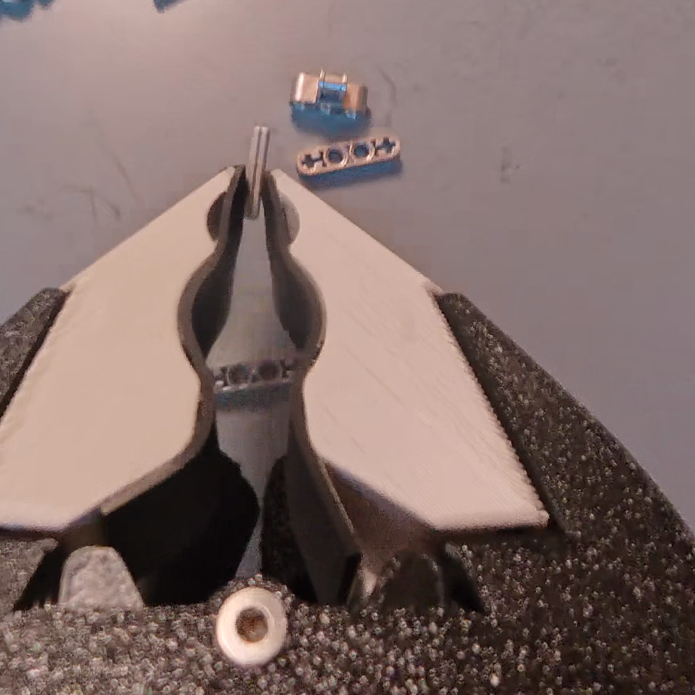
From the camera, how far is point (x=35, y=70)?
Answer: 16 cm
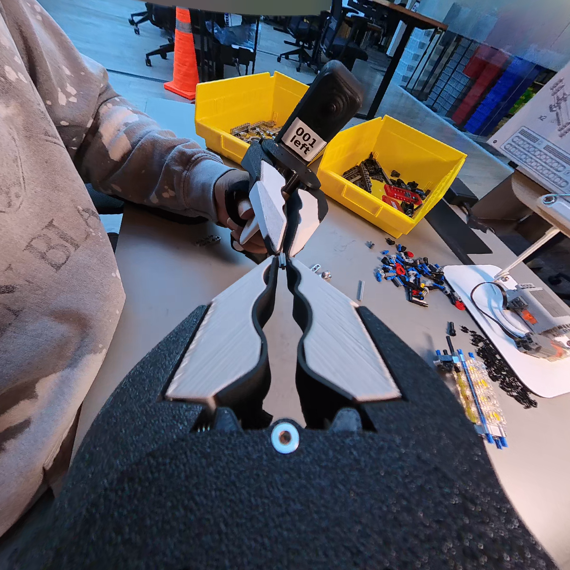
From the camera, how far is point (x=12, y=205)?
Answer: 17 cm
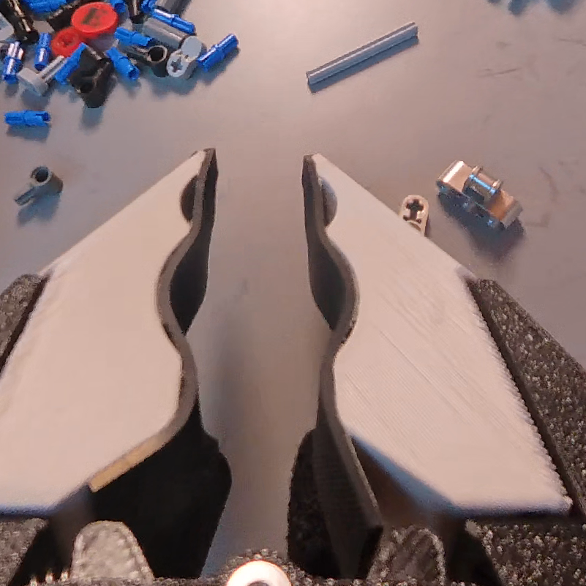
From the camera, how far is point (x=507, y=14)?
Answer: 19 cm
